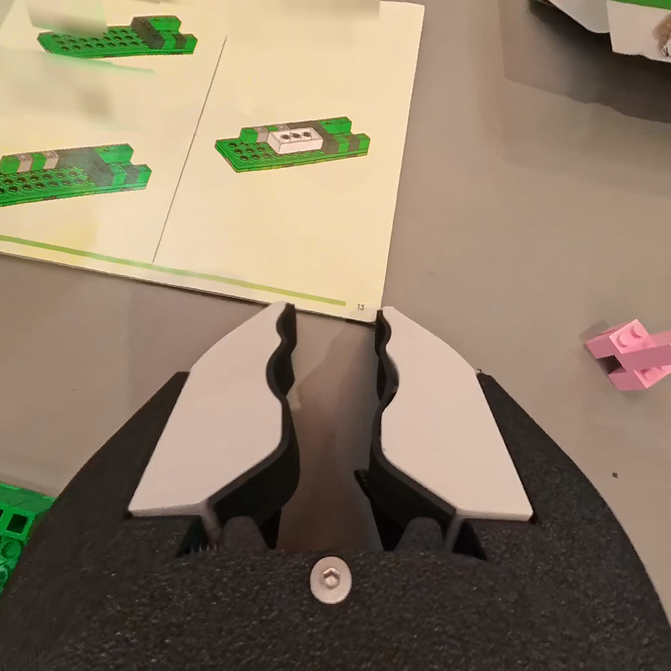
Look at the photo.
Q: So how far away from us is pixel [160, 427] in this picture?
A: 7.7 cm
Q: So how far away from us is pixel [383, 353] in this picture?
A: 10.1 cm
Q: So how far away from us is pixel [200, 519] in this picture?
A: 6.2 cm
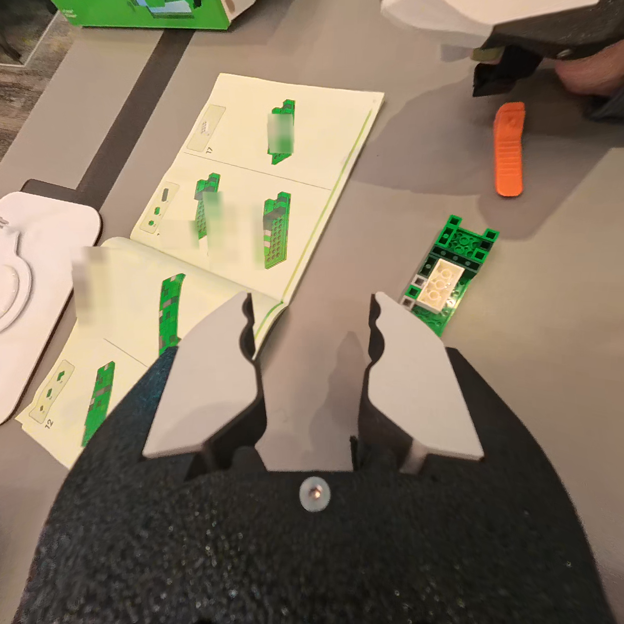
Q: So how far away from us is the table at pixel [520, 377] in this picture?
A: 16.2 cm
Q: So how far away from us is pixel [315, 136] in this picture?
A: 23.4 cm
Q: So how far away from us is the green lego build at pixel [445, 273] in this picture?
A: 17.1 cm
